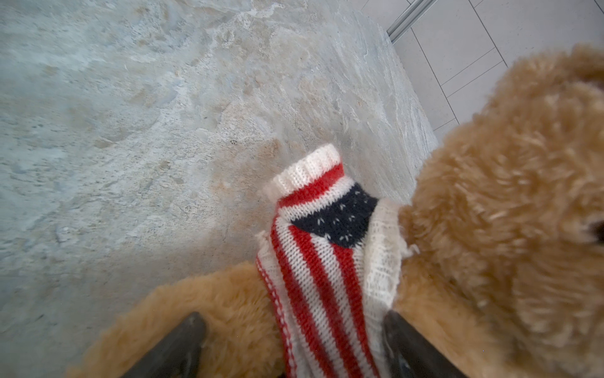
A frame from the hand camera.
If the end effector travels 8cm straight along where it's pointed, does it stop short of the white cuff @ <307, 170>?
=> no
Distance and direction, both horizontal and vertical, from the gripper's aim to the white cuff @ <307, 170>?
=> right by 0.9cm, up by 5.2cm
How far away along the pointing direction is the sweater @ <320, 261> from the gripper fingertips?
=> 1.7cm
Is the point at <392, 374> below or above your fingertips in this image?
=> below
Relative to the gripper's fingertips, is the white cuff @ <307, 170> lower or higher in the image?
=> higher
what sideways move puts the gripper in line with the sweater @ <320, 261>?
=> right by 1.5cm
